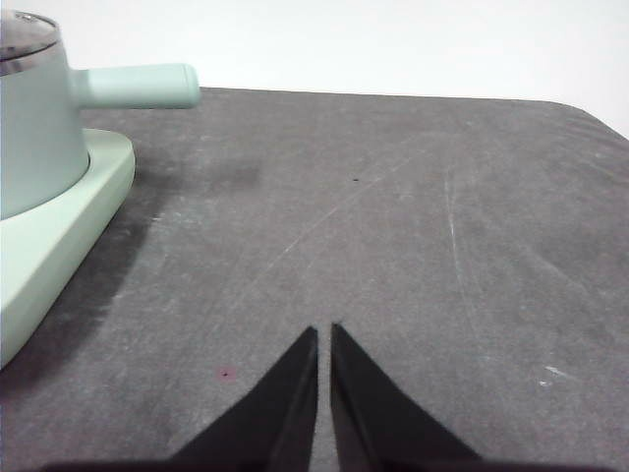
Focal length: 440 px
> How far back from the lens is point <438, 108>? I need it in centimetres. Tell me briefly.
Somewhere near 66.5 cm.
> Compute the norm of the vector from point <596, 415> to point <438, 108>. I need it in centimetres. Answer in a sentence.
They're about 51.2 cm apart.
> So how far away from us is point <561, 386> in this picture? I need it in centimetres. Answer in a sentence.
It's roughly 25.7 cm from the lens.
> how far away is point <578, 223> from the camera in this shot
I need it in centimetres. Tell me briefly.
Estimated at 41.1 cm.
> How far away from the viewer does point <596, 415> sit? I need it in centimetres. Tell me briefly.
About 24.2 cm from the camera.
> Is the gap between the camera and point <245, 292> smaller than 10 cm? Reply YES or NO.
NO.
